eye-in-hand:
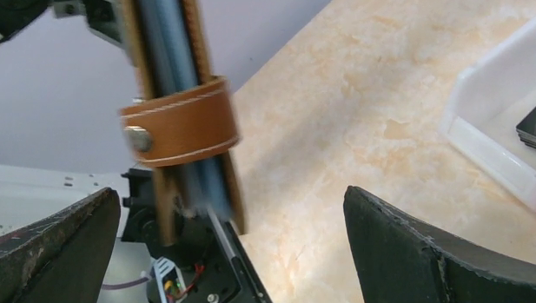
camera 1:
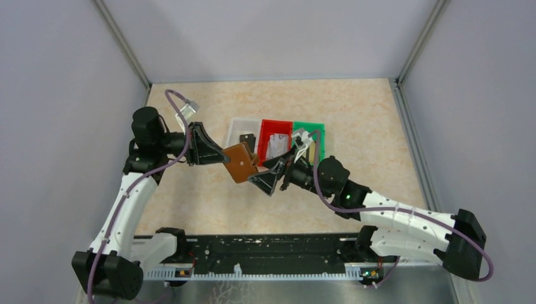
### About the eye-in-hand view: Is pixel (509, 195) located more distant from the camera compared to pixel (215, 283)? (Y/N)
N

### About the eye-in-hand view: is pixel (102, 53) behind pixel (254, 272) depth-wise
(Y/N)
Y

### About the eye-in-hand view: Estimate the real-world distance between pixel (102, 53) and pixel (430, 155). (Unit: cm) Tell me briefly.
Somewhere around 54.3 cm.

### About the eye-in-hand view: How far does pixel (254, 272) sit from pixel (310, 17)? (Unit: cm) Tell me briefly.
52.3 cm

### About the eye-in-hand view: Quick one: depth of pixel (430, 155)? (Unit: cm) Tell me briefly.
Somewhere near 42.4 cm.

